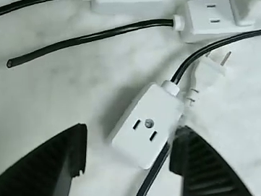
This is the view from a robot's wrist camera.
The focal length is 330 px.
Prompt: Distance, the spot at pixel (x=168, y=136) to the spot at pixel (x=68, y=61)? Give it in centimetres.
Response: 8.3 cm

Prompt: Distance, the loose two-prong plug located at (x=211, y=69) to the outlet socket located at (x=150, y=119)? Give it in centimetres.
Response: 6.6 cm

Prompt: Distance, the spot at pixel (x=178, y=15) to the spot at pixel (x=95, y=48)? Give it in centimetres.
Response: 6.6 cm

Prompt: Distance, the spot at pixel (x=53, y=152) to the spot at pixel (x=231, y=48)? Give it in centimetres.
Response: 18.5 cm

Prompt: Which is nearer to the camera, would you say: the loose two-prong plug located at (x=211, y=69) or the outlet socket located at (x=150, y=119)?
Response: The outlet socket

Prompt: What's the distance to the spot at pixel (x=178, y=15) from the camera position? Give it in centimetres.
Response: 24.2 cm

